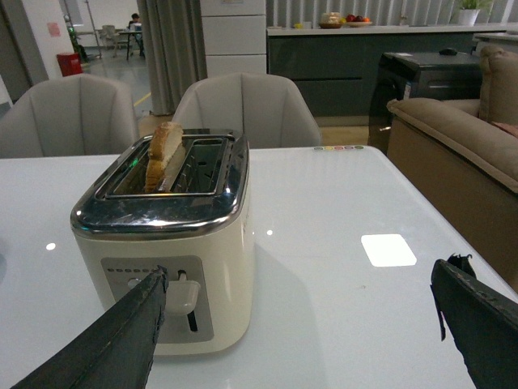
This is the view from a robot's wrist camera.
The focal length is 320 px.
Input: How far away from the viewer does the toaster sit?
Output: Roughly 25.3 cm.
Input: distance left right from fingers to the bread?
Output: Looks like 10.8 cm left.
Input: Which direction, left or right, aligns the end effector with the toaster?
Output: I'm going with left.
